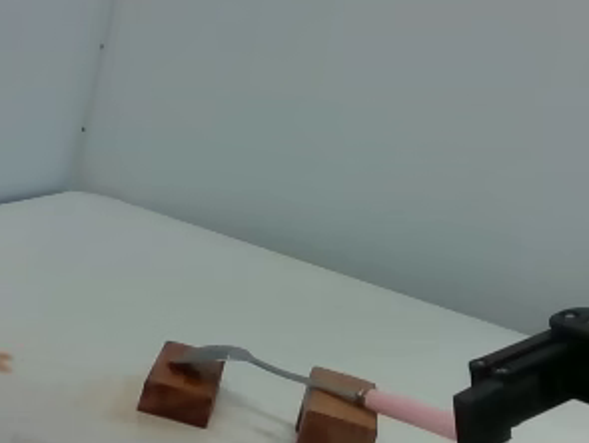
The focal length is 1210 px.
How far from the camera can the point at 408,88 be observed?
0.881 metres

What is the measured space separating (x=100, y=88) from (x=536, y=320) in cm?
36.7

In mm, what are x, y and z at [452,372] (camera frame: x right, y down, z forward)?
(90, 87, 702)

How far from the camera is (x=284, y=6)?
896mm

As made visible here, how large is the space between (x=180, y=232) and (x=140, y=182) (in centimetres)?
8.7

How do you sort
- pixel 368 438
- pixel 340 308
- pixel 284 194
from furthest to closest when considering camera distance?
pixel 284 194 → pixel 340 308 → pixel 368 438

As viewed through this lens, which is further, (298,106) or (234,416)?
(298,106)

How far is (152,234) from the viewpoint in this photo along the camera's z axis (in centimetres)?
83.8

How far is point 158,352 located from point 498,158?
1.185 feet

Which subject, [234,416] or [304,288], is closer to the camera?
[234,416]

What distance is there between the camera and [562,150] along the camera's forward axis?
0.862 m

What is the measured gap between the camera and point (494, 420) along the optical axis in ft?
1.129

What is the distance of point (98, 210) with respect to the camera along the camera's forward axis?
0.869 metres

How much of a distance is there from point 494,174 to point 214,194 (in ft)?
0.676

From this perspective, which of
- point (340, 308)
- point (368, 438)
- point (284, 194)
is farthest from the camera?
point (284, 194)

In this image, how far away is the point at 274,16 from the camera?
89.8cm

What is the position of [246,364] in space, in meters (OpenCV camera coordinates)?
(-0.024, 0.073, 0.620)

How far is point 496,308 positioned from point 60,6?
371mm

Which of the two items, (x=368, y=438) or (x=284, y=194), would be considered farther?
(x=284, y=194)

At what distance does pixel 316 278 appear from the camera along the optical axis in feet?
2.755

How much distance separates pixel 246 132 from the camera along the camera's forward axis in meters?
0.912

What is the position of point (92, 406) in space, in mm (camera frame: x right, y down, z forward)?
(-85, 78, 505)

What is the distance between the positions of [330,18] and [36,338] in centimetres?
40.5
